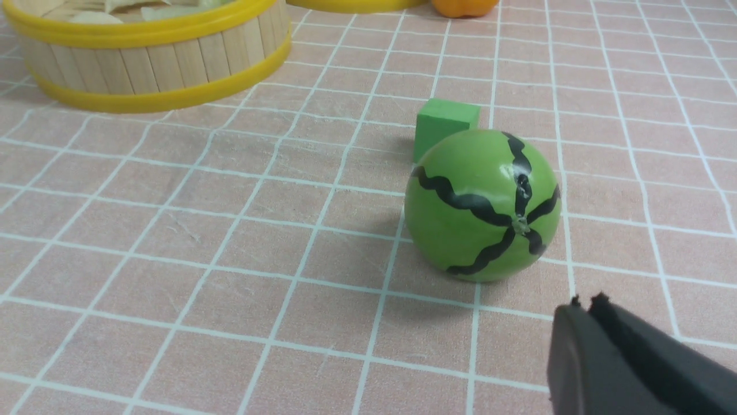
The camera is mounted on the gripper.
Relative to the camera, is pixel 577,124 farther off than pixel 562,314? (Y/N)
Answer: Y.
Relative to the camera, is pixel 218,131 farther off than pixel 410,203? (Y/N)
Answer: Y.
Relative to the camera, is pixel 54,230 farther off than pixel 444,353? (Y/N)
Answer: Y.
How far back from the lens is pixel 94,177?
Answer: 35.4 cm.
